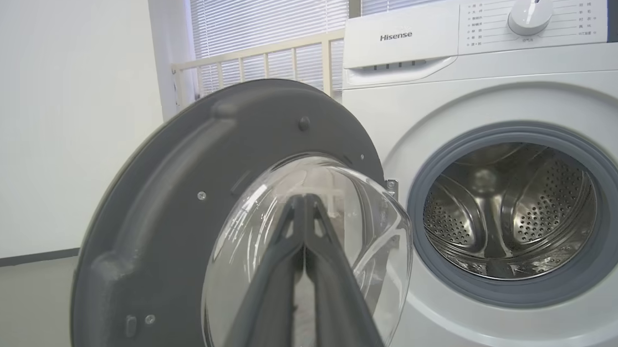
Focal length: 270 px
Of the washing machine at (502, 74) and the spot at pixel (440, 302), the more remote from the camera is the spot at pixel (440, 302).
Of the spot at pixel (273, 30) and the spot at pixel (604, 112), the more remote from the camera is the spot at pixel (273, 30).
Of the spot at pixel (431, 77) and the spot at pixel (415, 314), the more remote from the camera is the spot at pixel (415, 314).
